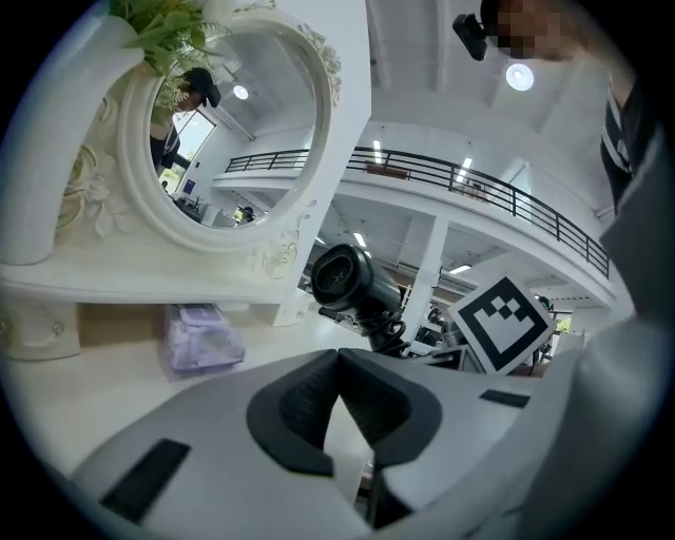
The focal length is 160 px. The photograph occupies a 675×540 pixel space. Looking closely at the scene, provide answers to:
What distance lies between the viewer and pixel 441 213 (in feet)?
6.952

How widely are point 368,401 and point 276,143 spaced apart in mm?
5521

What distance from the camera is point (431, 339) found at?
2845mm

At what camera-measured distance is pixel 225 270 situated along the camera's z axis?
12.64 inches

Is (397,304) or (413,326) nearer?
(397,304)

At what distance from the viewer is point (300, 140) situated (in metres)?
3.582

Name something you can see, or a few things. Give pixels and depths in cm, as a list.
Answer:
- dryer [352,278]: 14.6 cm

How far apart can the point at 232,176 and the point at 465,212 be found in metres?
5.726

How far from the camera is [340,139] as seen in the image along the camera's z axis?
0.551 meters

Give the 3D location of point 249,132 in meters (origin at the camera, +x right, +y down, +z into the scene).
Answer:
(-2.893, -4.451, 3.993)

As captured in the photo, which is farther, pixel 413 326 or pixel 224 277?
pixel 413 326

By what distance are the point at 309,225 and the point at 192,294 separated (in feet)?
1.467

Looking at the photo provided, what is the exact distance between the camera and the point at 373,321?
0.169 meters

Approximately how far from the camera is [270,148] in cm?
388.3

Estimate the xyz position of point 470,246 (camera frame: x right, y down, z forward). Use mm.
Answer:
(2797, -390, 2702)

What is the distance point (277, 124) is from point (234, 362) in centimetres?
609.8

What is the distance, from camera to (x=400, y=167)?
2.629m

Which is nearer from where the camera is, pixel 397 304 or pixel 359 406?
pixel 359 406
